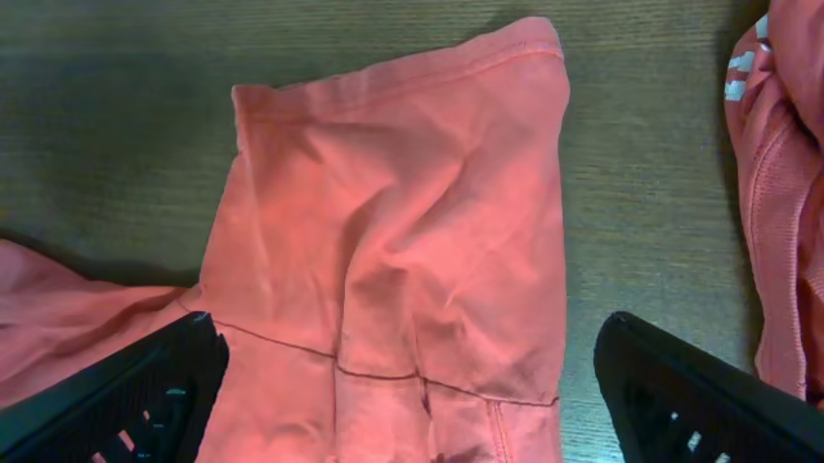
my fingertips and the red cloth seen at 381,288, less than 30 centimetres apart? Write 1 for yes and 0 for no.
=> 1
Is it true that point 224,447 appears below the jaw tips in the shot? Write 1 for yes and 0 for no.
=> 1
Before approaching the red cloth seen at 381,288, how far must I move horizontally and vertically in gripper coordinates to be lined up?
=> left 1.4 centimetres; down 4.1 centimetres
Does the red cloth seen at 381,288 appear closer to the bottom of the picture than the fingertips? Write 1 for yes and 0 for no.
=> 0
